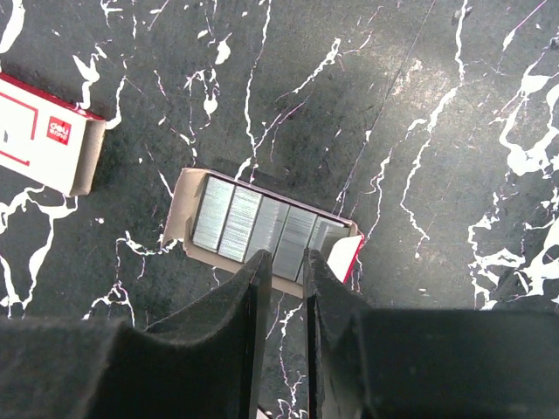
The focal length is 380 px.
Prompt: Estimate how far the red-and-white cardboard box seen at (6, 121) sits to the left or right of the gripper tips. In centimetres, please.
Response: left by 11.9 cm

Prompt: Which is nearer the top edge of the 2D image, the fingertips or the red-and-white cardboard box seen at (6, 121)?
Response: the red-and-white cardboard box seen at (6, 121)

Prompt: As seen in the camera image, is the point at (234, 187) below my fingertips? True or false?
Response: false

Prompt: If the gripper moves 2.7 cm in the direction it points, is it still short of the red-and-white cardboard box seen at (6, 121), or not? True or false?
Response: true

